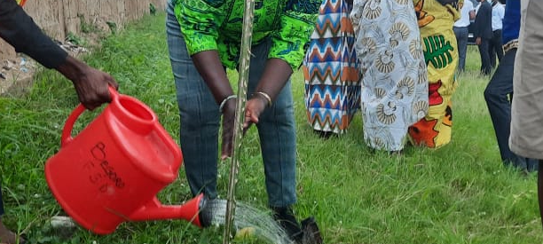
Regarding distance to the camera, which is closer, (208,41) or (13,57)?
(208,41)

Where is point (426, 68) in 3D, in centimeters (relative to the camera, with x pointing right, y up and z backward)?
(94, 32, -365)

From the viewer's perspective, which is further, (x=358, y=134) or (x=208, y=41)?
(x=358, y=134)

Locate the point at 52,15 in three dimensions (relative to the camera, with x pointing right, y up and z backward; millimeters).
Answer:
(-1711, 833, -4720)

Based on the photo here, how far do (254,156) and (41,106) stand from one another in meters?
1.13

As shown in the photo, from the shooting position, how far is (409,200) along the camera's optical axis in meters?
2.77

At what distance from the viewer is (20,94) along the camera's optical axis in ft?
10.6

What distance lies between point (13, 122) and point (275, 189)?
124 centimetres

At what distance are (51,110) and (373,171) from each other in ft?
5.45

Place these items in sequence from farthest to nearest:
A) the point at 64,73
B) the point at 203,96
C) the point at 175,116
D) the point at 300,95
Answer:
1. the point at 300,95
2. the point at 175,116
3. the point at 203,96
4. the point at 64,73

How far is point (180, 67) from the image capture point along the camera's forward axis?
2.10 metres

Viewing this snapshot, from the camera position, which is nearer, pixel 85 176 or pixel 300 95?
pixel 85 176

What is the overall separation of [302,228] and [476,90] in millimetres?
4657

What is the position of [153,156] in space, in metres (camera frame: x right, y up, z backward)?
(-0.33, -0.10, -1.71)

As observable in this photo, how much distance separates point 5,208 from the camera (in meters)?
2.13

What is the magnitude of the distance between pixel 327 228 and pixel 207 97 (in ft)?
2.25

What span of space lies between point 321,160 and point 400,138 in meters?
0.56

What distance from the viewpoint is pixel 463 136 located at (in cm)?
408

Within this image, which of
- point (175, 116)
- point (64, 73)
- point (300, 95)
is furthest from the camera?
point (300, 95)

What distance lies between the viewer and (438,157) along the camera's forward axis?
3.54 meters

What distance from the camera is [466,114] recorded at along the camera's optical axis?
504 cm

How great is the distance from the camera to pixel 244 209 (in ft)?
7.67

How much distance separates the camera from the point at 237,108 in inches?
60.5
